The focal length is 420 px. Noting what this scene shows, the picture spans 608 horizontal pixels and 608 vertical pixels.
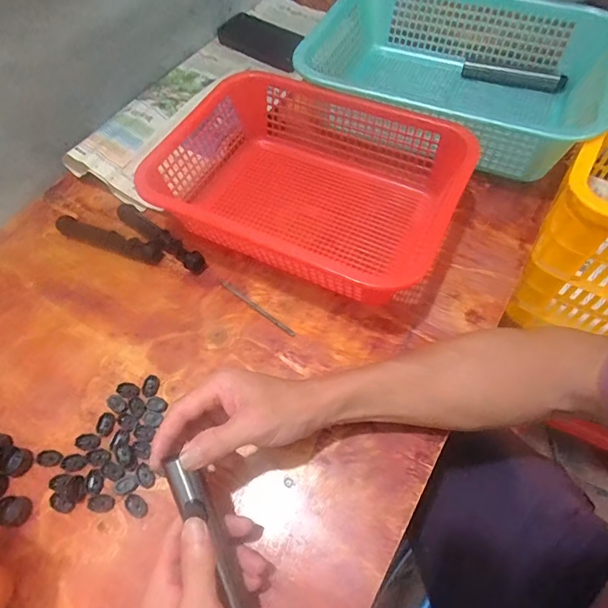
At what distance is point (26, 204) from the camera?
1.869ft

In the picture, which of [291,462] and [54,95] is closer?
[291,462]

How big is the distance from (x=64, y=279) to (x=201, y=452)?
324mm

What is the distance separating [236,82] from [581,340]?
47.8cm

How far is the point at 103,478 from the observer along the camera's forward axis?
1.288ft

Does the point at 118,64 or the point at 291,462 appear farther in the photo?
the point at 118,64

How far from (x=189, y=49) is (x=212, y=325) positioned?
1.629 ft

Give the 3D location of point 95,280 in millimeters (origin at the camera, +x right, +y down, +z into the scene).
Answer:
(-252, -28, 510)

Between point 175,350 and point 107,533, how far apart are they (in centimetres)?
17.8

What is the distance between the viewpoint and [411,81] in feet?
2.361

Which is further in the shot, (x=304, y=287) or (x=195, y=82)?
(x=195, y=82)

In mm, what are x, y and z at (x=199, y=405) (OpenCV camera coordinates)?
(-84, 81, 338)

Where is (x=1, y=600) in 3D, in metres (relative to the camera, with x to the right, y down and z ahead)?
(-0.247, 0.242, 0.345)

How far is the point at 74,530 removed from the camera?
0.375m

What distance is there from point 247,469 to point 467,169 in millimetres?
418

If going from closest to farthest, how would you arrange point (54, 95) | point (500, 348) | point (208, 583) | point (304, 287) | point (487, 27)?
1. point (208, 583)
2. point (500, 348)
3. point (304, 287)
4. point (54, 95)
5. point (487, 27)

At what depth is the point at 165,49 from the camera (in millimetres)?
655

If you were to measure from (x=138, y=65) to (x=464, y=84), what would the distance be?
19.76 inches

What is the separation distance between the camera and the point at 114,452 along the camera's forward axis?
402mm

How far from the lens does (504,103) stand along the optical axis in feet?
2.241

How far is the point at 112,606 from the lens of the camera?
0.347 m

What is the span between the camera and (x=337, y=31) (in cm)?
68.9

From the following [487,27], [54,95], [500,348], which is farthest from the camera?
[487,27]
